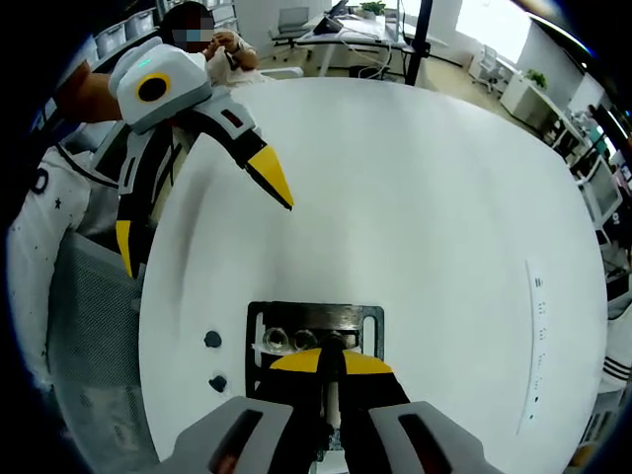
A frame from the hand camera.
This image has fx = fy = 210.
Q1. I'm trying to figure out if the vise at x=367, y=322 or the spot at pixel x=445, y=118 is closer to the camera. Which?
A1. the vise at x=367, y=322

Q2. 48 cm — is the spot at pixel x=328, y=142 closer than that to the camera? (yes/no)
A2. yes

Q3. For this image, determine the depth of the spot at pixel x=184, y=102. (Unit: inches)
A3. 4.0 in

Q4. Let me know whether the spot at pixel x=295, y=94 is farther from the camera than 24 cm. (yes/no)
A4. yes

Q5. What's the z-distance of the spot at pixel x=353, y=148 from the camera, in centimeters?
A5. 28.2 cm

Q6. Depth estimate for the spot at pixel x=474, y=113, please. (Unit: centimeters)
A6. 35.0 cm

